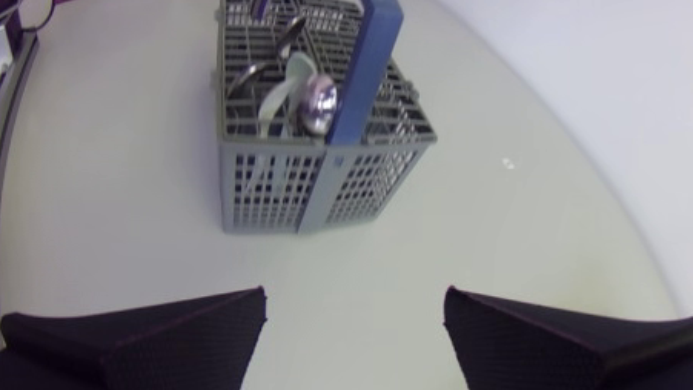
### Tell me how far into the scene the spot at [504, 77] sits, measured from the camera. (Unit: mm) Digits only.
634

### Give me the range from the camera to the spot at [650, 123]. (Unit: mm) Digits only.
444

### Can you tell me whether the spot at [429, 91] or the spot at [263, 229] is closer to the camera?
spot at [263, 229]

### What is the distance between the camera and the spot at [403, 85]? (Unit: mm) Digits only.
267

